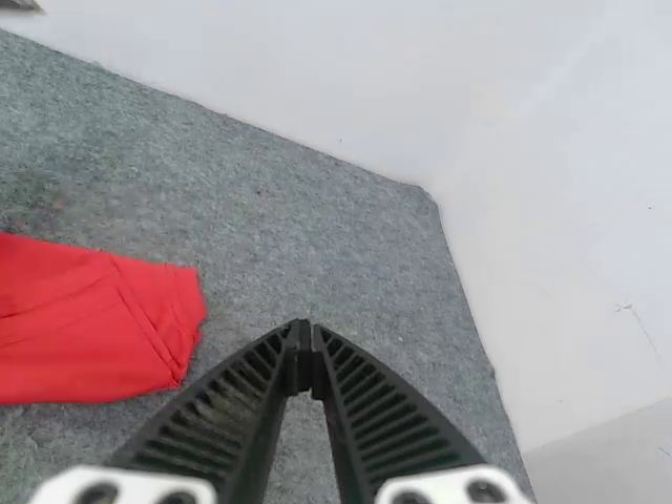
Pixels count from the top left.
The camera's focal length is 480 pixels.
distance camera the surface at <420, 291>
Answer in cm. Roughly is fine.
Answer:
62
Let me know how far beyond the red shirt at <96, 327> the surface at <518, 422> sits along the viewing direction. Answer in cm. Roughly is fine.
Answer:
25
Where along the depth axis is the surface at <63, 357>, counting from the camera? Answer in cm. Roughly is fine.
Answer:
33
Tell me the distance from the camera to the surface at <123, 319>. Answer in cm. Roughly is fine.
Answer:
37
How far does the camera sit from the surface at <132, 312>? Answer in cm. Roughly is fine.
Answer:
38
Looking at this photo, what's the depth of the surface at <247, 231>? Answer in cm. Roughly is fine.
Answer:
51
Checking: how far is the red shirt at <96, 327> from the surface at <420, 291>? Answer in cm. Roughly is fine.
Answer:
39
